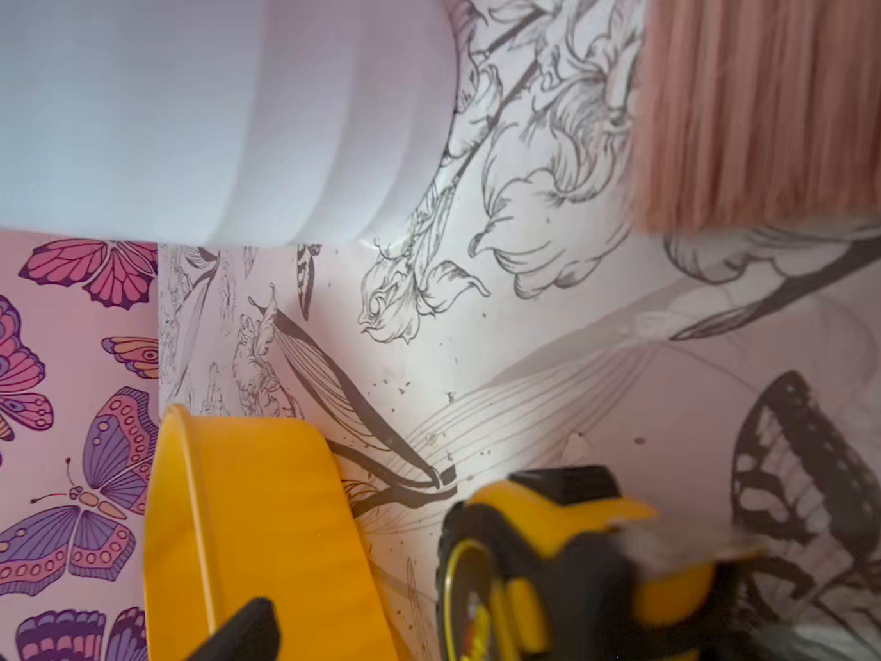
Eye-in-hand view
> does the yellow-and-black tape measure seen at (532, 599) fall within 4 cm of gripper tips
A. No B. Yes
B
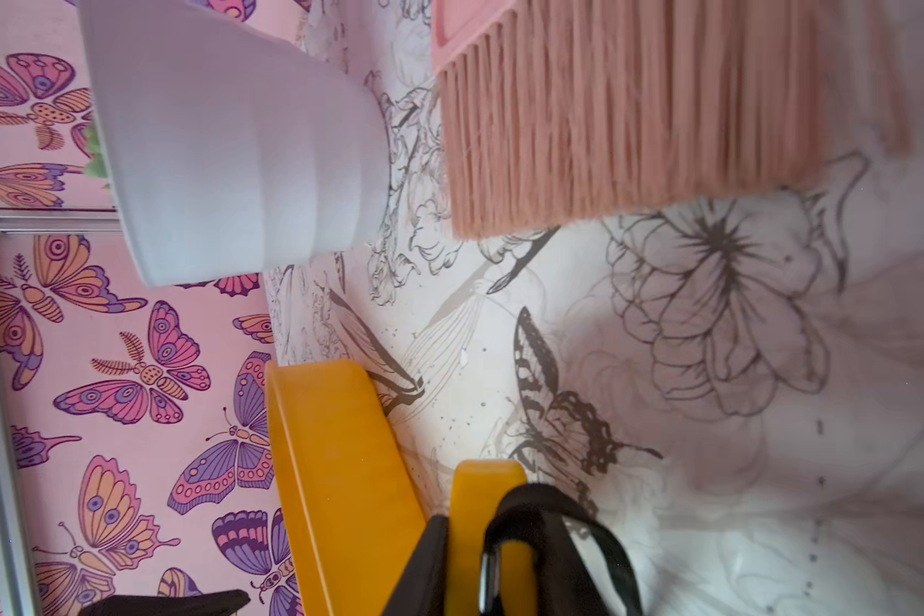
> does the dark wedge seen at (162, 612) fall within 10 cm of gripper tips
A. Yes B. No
B
